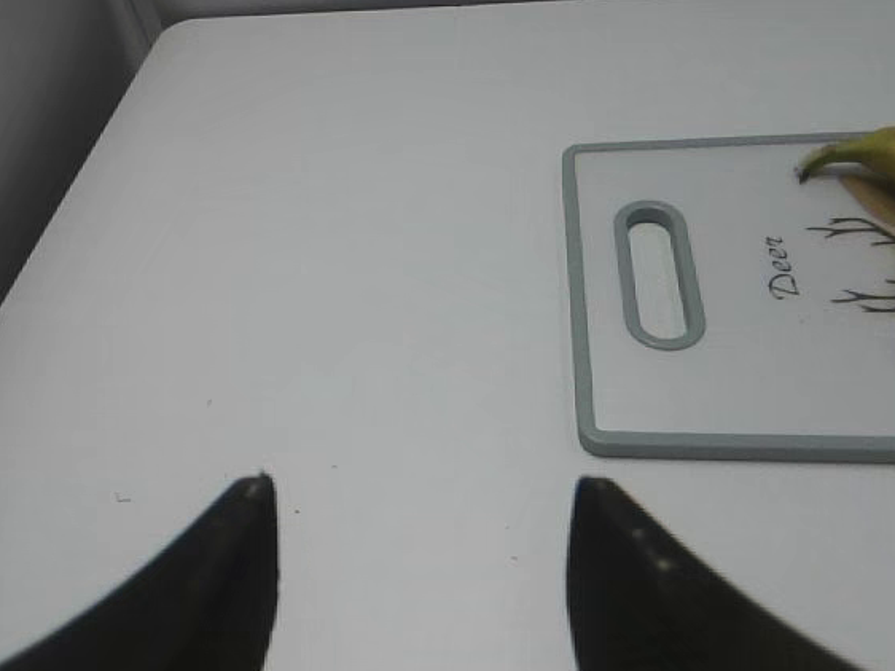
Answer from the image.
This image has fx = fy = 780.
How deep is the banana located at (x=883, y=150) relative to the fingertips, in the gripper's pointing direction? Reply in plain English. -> Along where the gripper points, the separation between its tips and the banana located at (x=883, y=150) is 35.6 cm.
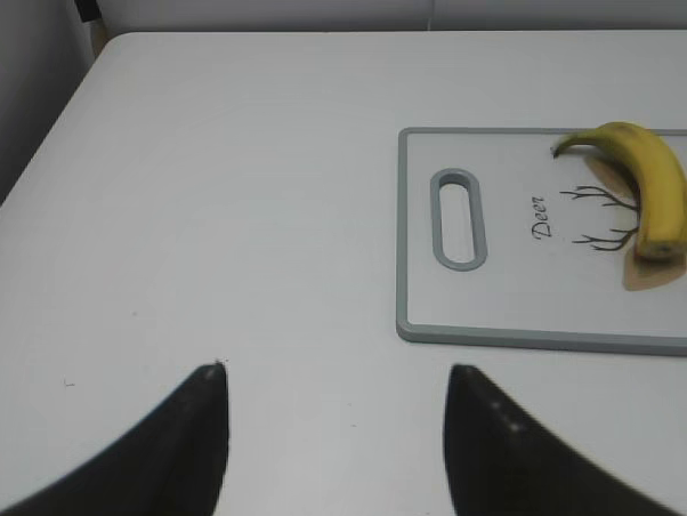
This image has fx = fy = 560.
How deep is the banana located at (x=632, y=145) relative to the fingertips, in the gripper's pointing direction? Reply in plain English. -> Along where the gripper points, the separation between its tips and the banana located at (x=632, y=145) is 35.7 cm.
